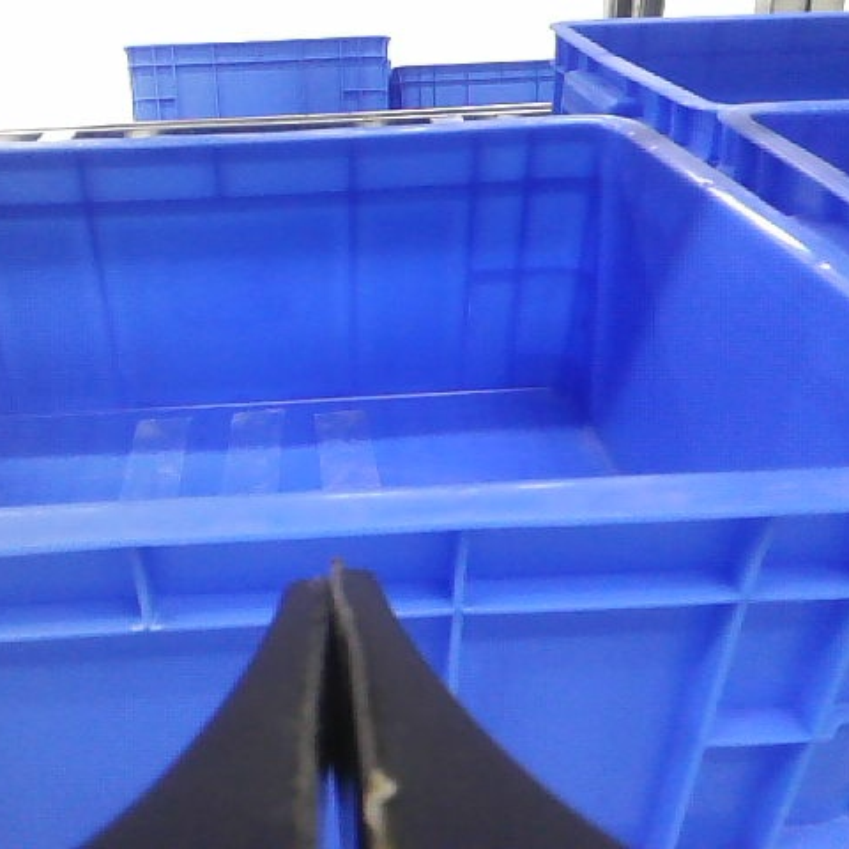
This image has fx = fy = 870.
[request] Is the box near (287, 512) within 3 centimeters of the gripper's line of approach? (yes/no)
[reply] yes
